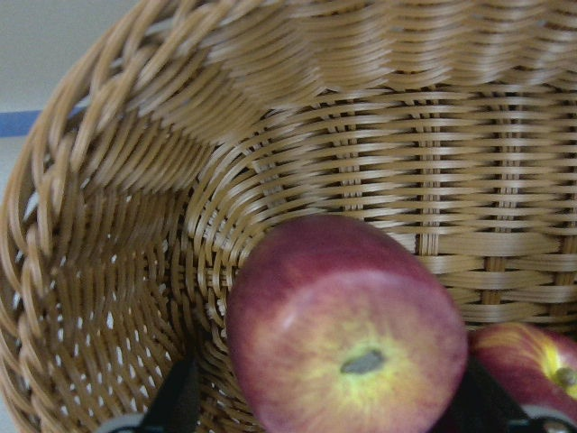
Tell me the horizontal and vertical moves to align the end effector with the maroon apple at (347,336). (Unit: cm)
0.4 centimetres right; 2.9 centimetres up
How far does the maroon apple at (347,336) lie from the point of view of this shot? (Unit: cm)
approx. 11.8 centimetres
